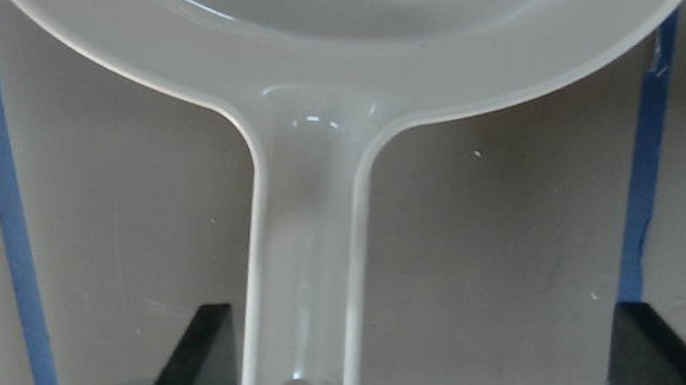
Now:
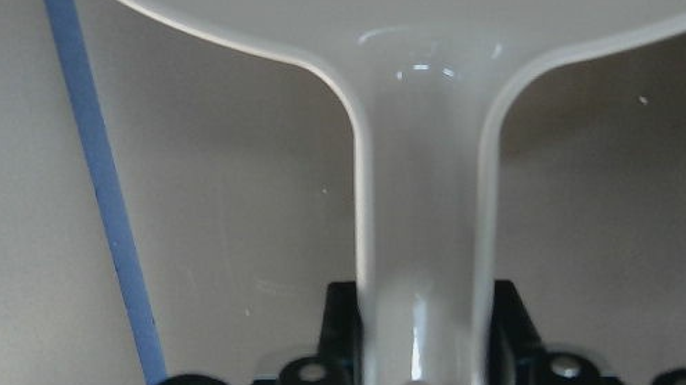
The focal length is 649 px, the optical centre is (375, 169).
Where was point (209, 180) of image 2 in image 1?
[109, 209]
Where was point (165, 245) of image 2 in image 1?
[64, 268]
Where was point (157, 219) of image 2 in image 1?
[57, 244]
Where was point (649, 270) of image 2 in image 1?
[487, 295]
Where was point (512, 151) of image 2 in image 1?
[373, 191]
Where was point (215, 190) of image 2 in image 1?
[114, 218]
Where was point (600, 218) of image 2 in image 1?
[447, 249]
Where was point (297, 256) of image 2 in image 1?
[186, 280]
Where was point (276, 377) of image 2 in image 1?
on the gripper
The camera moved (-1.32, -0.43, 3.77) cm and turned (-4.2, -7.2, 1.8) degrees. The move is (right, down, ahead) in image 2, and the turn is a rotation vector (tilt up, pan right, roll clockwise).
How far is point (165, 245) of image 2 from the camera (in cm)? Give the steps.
Same point in image 1: (64, 268)
Lens distortion: small
Corrected for the turn = (64, 268) rotated by (4.2, 7.2, -1.8) degrees = (164, 224)
Parallax in y = 224 - 245 = -21 px
Pixels from centre = 224 - 169 = 55 px
Depth = (focal length * move down - pixels from centre * move ahead) / parallax = (649 * (-0.43) - 55 * 3.77) / (-21) = (-279.07 - 207.35) / (-21) = -486.42 / (-21) = 23.2 cm
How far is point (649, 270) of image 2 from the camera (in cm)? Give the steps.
Same point in image 1: (487, 295)
Lens distortion: small
Corrected for the turn = (487, 295) rotated by (4.2, 7.2, -1.8) degrees = (575, 244)
Parallax in x = 575 - 649 = -74 px
Pixels from centre = 575 - 375 = 200 px
Depth = (focal length * move right - pixels from centre * move ahead) / parallax = (649 * (-1.32) - 200 * 3.77) / (-74) = (-856.68 - 754) / (-74) = -1610.68 / (-74) = 21.8 cm
